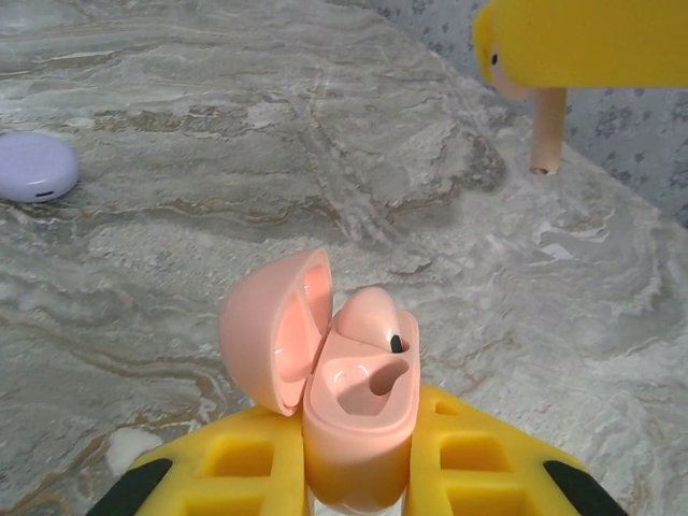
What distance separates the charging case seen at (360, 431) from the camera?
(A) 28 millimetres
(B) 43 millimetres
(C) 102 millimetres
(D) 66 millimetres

D

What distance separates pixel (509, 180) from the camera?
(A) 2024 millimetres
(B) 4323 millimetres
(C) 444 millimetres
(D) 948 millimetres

C

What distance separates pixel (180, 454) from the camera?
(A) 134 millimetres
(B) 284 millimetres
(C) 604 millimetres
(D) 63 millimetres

D

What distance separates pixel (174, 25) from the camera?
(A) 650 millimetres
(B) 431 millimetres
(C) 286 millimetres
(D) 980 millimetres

B

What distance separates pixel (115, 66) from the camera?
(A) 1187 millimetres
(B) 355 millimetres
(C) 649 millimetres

B

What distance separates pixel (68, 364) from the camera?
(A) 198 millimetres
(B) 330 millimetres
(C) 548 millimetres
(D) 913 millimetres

A

